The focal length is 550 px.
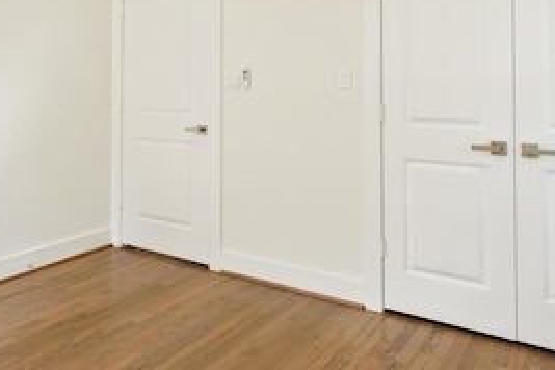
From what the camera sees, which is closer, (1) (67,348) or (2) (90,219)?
(1) (67,348)

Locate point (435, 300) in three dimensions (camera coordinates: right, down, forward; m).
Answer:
(0.80, 0.58, 3.30)

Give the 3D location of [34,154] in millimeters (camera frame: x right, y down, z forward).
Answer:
(-1719, -207, 3647)

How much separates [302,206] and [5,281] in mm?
2004

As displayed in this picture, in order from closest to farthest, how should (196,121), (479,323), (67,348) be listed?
(67,348) < (479,323) < (196,121)

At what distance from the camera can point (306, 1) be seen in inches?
133

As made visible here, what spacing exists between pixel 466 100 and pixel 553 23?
525mm

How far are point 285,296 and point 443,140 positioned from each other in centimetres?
133

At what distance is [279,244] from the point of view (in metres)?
3.73

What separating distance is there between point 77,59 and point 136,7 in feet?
2.05

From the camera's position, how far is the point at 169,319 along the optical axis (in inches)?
123

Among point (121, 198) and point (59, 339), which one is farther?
point (121, 198)

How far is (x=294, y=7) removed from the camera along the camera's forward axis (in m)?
3.43

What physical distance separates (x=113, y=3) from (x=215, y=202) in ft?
5.88

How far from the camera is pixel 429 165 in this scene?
3.21 meters

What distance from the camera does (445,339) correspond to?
10.4ft

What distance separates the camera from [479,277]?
3.18m

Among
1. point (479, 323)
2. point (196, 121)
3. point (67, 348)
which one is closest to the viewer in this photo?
point (67, 348)

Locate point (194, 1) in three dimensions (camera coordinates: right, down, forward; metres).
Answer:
(-0.61, -1.34, 3.80)

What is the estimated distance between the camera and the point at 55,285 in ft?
11.4

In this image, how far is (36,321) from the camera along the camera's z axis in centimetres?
296

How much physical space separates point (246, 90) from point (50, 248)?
1.80m

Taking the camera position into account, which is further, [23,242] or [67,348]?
[23,242]
